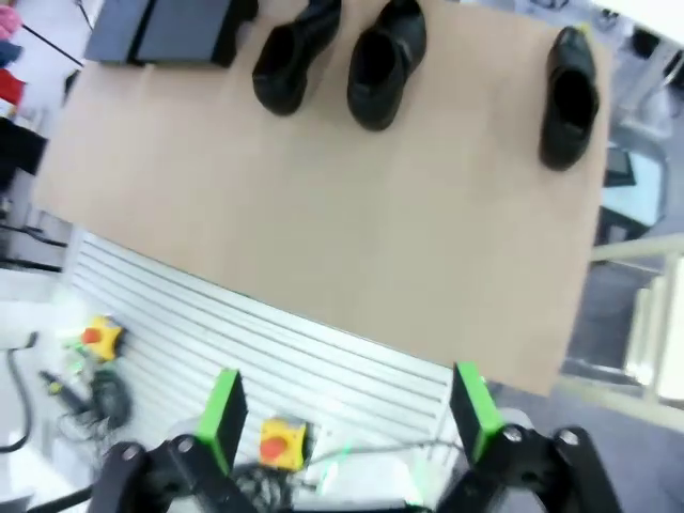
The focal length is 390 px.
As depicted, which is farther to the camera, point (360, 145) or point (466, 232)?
point (360, 145)

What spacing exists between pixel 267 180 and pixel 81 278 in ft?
2.133

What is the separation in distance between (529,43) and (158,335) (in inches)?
36.27

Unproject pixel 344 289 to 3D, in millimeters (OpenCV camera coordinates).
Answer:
(4, 34, 548)

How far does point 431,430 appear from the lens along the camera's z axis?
2.029ft

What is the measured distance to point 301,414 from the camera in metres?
0.678

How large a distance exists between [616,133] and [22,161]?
2.587m

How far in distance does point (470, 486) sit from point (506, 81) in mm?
599

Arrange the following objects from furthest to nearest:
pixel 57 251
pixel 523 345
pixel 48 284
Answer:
pixel 57 251 > pixel 48 284 > pixel 523 345

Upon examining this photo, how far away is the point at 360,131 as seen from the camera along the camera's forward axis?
22.37 inches

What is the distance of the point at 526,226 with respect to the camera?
0.496 metres

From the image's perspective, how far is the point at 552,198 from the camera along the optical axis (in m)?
0.490

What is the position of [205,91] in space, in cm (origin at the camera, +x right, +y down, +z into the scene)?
(-25.7, -32.9, 65.1)

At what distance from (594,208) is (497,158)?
163mm

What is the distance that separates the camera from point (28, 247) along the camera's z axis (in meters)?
2.015

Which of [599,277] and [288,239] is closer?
[288,239]

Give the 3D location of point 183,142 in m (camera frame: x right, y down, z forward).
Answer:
(-0.292, -0.226, 0.649)

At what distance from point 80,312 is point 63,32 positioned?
10.447ft

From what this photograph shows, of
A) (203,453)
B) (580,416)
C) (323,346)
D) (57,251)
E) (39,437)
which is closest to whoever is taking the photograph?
(203,453)

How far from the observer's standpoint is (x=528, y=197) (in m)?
0.498

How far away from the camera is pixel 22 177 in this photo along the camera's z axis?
2.135 m

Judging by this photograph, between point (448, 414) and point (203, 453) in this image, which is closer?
point (203, 453)

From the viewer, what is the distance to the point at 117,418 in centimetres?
75.5
